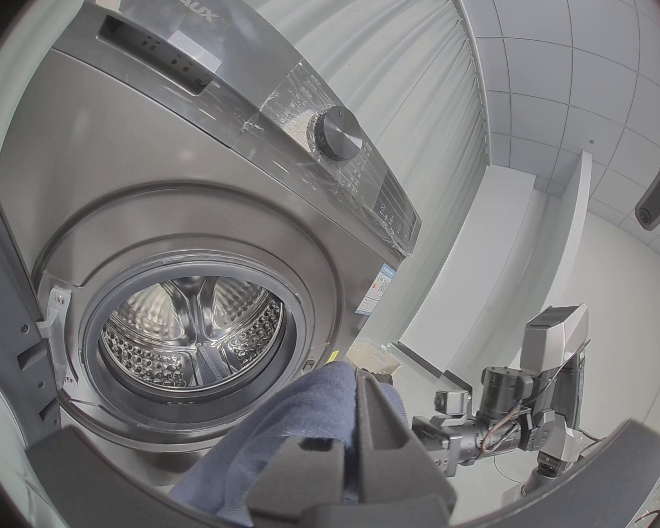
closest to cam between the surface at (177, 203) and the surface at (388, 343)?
the surface at (177, 203)

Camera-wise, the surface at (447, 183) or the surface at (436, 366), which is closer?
the surface at (447, 183)

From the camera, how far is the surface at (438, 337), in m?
roughly 2.14m

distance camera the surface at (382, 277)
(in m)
roughly 0.39m

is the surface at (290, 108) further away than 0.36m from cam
no

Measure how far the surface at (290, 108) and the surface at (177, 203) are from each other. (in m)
roughly 0.13m

